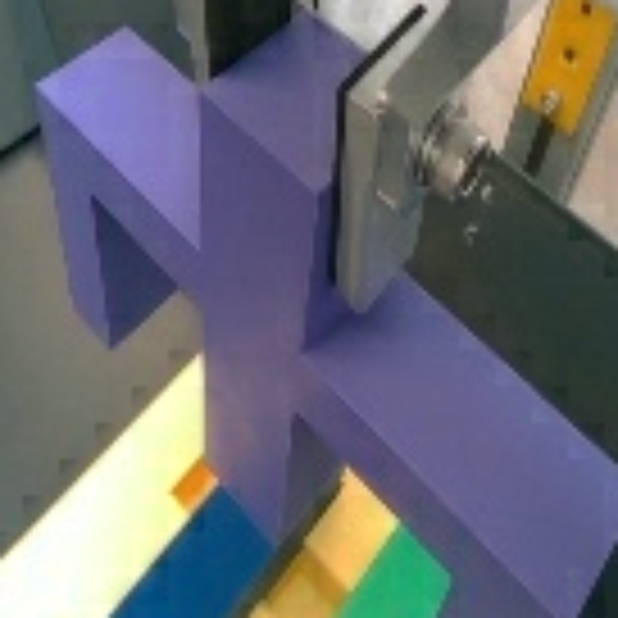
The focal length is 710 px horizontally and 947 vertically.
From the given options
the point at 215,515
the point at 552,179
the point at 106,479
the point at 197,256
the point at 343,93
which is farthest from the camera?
the point at 552,179

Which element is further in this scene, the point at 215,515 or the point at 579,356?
the point at 579,356

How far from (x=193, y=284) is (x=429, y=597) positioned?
0.195 meters

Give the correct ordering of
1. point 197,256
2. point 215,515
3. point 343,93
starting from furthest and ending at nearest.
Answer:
point 215,515 > point 197,256 > point 343,93

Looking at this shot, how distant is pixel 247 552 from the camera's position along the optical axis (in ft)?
1.033

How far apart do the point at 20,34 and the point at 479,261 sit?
1.215 ft

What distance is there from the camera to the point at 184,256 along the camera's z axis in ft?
0.551

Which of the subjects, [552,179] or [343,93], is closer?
[343,93]

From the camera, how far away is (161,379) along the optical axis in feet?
1.476

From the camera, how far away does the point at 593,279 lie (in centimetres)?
35.3

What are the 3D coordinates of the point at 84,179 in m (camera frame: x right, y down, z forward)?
(-0.061, -0.026, 0.190)

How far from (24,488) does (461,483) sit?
1.083ft

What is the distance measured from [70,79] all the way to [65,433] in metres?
0.268

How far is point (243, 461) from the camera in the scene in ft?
0.630

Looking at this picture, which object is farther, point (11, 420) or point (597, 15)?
point (11, 420)

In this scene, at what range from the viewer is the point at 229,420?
0.614 feet

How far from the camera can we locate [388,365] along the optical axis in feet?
0.495

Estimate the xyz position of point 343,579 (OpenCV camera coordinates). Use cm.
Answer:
(1.6, 9.9, 34.4)

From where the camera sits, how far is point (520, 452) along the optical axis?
144mm

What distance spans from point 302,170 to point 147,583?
0.216 m

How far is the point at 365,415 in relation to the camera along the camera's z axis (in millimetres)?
144

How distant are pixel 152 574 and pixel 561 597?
0.700ft

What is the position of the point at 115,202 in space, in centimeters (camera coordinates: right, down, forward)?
(-5.0, -2.1, 18.1)
